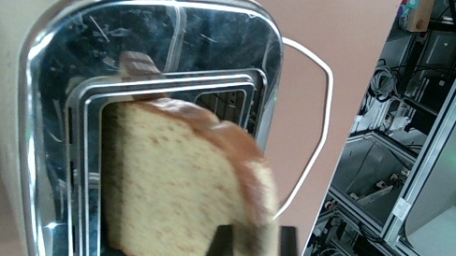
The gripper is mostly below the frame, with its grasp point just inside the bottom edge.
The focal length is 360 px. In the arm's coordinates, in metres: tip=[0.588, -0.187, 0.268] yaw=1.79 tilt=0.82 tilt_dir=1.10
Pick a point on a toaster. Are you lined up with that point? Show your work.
Toaster: at (37, 78)
Spot straight below the gripper: (259, 248)
Offset right in the image ≈ -0.048 m
Offset up in the image ≈ 0.068 m
Image right, in the arm's axes = (cos(yaw), sin(yaw)) = (cos(1.79), sin(1.79)) = (-0.217, 0.976)
Image up, in the arm's axes = (-sin(yaw), cos(yaw)) = (-0.976, -0.217)
Move = offset right × image right + offset up × image up = -0.048 × (-0.217, 0.976) + 0.068 × (-0.976, -0.217) = (-0.056, -0.062) m
Target = tip + move = (0.588, -0.187) + (-0.056, -0.062) = (0.532, -0.249) m
Distance to move = √((-0.056)² + (-0.062)²) = 0.084 m
Lined up (within 0.02 m)? 0.084 ≥ 0.02, so no
